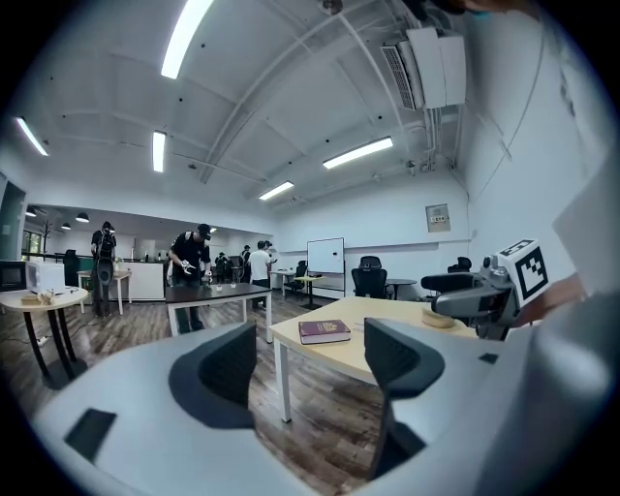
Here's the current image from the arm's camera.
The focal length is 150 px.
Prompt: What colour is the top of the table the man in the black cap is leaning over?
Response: Dark grey or black

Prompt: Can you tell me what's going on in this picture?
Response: A gripper's wide-angle camera looks across a large room with tables, office chairs and several people, with a book lying on a nearby table.

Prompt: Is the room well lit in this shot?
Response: Yes, it is lit by bright strip lights on the ceiling.

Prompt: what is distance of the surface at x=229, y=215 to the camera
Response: 13.6 feet

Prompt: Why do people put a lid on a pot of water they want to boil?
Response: To keep heat in so it boils faster

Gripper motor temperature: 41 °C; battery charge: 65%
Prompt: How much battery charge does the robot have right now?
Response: 65%

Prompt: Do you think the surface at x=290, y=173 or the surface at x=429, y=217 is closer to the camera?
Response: The surface at x=429, y=217

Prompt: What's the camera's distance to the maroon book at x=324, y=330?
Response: 1.9 feet

